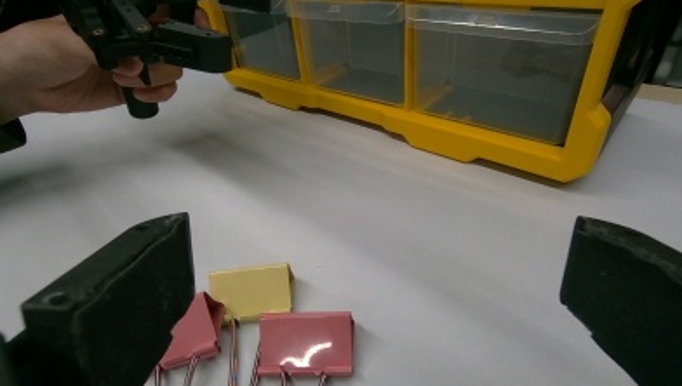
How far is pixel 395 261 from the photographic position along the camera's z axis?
21.2 centimetres

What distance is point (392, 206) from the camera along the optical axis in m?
0.251

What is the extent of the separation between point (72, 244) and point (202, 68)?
0.153 meters

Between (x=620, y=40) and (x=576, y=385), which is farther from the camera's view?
(x=620, y=40)

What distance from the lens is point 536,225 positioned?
222 mm

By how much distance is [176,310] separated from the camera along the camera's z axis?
8.4 cm

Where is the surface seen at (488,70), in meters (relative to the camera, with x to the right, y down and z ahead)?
(0.097, -0.081, 0.250)

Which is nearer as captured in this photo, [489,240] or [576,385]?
[576,385]

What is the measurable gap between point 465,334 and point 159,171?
0.904 feet

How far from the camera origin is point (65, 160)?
36.2 cm

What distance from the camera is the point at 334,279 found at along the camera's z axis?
8.13 inches

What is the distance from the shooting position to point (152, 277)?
0.244 feet

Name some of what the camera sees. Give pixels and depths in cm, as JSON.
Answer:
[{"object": "yellow clip", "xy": [251, 291], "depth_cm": 19.0}, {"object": "organizer", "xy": [493, 136], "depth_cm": 26.3}]

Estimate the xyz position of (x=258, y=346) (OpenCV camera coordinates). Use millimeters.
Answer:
(-38, 71, 172)

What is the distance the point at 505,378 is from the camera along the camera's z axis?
15.4 centimetres

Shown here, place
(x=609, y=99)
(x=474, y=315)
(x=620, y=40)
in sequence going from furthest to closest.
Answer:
(x=609, y=99), (x=620, y=40), (x=474, y=315)

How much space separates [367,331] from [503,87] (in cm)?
18.0

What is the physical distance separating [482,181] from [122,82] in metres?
0.271
